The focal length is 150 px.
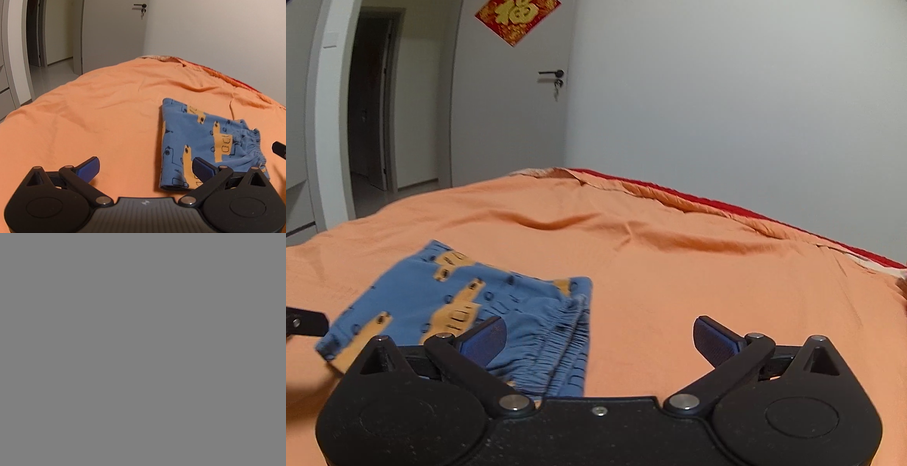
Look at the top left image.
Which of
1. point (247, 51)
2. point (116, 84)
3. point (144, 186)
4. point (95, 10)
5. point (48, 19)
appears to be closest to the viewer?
point (144, 186)

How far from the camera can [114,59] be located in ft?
5.834

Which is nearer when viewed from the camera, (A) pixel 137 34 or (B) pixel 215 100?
(B) pixel 215 100

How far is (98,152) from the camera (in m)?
0.216

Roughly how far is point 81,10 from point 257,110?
209.5 centimetres

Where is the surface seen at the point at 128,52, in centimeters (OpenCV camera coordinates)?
(-19.0, -82.3, 171.5)

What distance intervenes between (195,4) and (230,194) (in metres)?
1.771

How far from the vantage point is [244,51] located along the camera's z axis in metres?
1.147

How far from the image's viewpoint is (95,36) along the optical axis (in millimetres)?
1601

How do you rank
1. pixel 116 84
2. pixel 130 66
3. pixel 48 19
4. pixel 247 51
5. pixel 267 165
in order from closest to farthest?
1. pixel 267 165
2. pixel 116 84
3. pixel 130 66
4. pixel 247 51
5. pixel 48 19

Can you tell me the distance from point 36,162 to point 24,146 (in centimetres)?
5.1

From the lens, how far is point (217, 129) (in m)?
0.249

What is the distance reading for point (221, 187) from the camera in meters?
0.070

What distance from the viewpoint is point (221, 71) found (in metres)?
1.390

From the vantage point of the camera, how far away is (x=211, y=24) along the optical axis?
3.935 ft

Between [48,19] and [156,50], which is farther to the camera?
[48,19]

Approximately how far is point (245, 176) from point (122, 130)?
21.7 centimetres

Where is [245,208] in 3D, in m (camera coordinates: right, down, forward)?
(0.045, 0.040, 0.041)

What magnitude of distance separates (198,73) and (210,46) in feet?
3.428

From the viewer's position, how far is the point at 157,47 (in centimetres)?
160.4

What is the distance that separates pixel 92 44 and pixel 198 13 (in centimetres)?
134.9

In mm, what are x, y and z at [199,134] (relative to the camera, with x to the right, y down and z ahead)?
(99, 31, 236)

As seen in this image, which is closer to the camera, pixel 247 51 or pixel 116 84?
pixel 116 84
